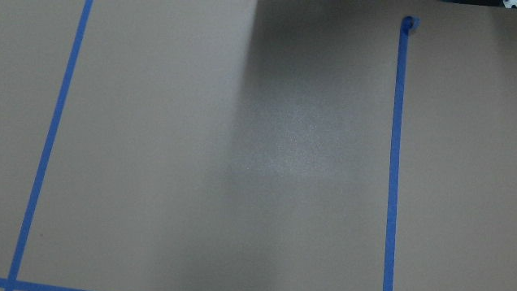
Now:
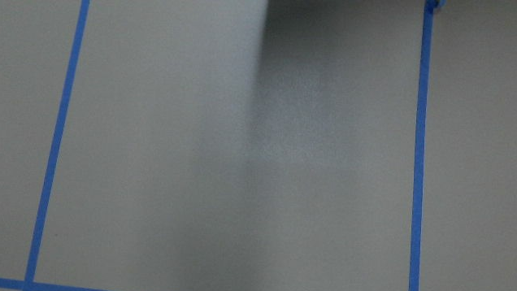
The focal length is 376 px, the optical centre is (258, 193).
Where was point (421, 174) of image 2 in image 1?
[396, 185]
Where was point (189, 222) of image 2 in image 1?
[171, 226]
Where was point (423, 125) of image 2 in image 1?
[398, 138]
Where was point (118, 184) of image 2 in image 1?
[104, 188]
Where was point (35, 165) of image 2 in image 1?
[26, 168]
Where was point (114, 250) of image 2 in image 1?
[96, 252]
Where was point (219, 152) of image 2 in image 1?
[202, 160]
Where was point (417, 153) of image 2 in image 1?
[392, 164]
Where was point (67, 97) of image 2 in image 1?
[60, 105]
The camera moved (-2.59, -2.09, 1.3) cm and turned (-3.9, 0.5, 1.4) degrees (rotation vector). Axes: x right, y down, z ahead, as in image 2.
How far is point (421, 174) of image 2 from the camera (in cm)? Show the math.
In image 1: (396, 185)
Lens distortion: small
Corrected for the turn = (396, 185) rotated by (3.9, -0.5, -1.4) degrees = (392, 156)
Shift in x = 392 - 421 = -29 px
Pixels from centre = 392 - 258 = 134 px
Depth = (focal length × move right - pixels from centre × move ahead) / shift = (376 × (-2.59) - 134 × 1.3) / (-29) = (-973.84 - 174.2) / (-29) = -1148.04 / (-29) = 39.6 cm
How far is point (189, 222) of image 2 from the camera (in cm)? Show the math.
In image 1: (171, 226)
Lens distortion: small
Corrected for the turn = (171, 226) rotated by (3.9, -0.5, -1.4) degrees = (168, 203)
Shift in x = 168 - 189 = -21 px
Pixels from centre = 168 - 258 = -90 px
Depth = (focal length × move right - pixels from centre × move ahead) / shift = (376 × (-2.59) - (-90) × 1.3) / (-21) = (-973.84 - (-117)) / (-21) = -856.84 / (-21) = 40.8 cm
